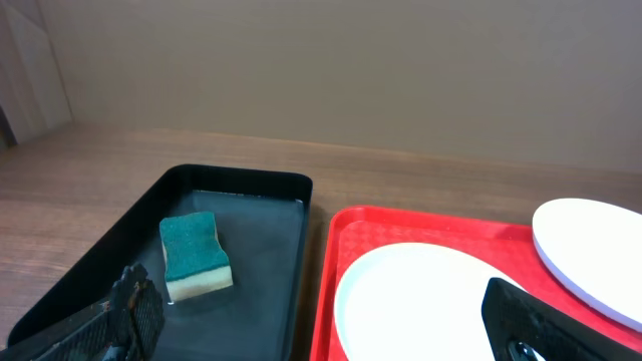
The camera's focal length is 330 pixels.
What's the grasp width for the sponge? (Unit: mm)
Roughly 49 millimeters.
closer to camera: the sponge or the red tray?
The sponge.
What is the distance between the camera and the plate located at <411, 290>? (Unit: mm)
Roughly 315 millimeters.
